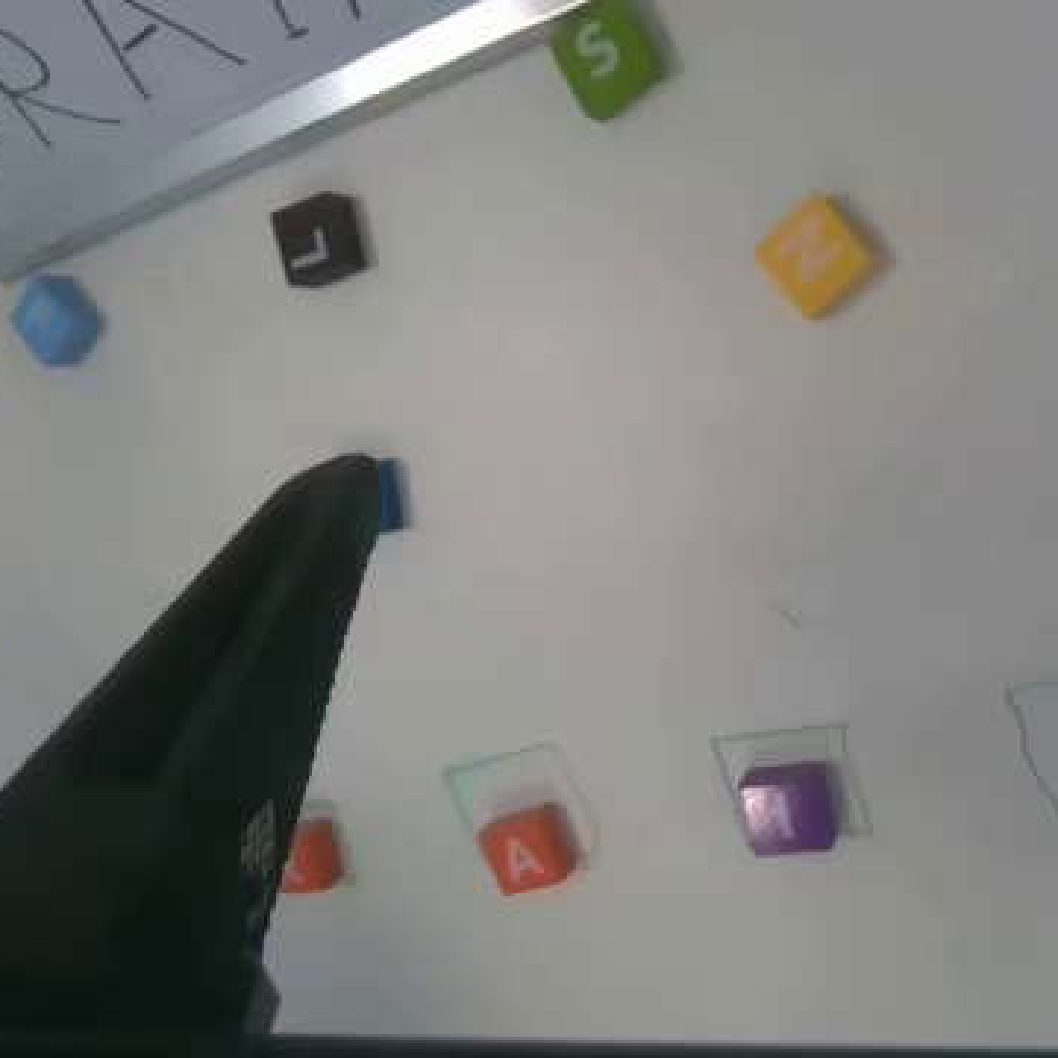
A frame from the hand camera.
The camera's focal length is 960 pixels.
Query: Would light from a torch held at the block at pixel (x=815, y=254) have to travel left or right across the picture to reach the green square at pixel (x=606, y=54)?
Result: left
Query: To approach the green square at pixel (x=606, y=54) from the side away from the block at pixel (x=815, y=254), do I come in from the left or right, in the camera view?
Result: left
